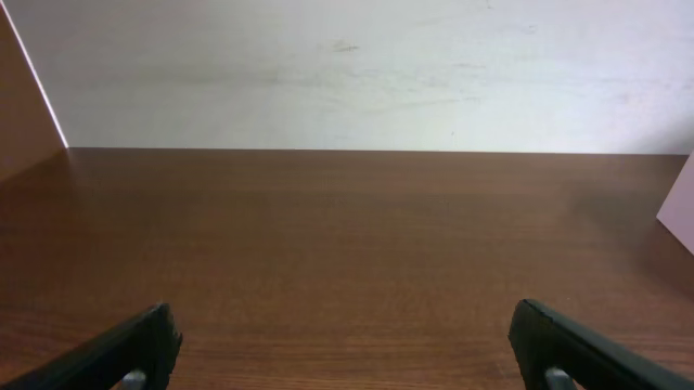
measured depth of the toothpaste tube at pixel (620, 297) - toothpaste tube not visible
white wall position in the image - (347, 65)
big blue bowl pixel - big blue bowl not found
